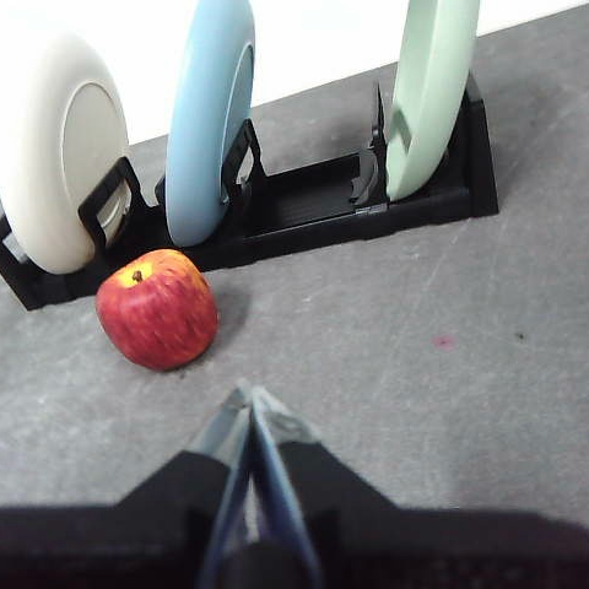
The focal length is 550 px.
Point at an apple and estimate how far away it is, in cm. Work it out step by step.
Position in the image: (157, 309)
Edge pixels: (128, 265), (192, 361)
Size in pixels = √((192 - 128)² + (361 - 265)²) = 115 px
Actual size ≈ 7.4 cm
Depth = focal length · actual size / size in pixels = 550 · 7.4 / 115 = 35.4 cm
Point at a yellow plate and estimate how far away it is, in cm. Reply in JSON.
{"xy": [70, 152], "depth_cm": 41.8}
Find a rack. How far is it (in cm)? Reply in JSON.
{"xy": [303, 203], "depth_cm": 47.0}
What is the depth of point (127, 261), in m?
0.49
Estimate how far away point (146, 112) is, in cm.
80.0
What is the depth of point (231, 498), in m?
0.09
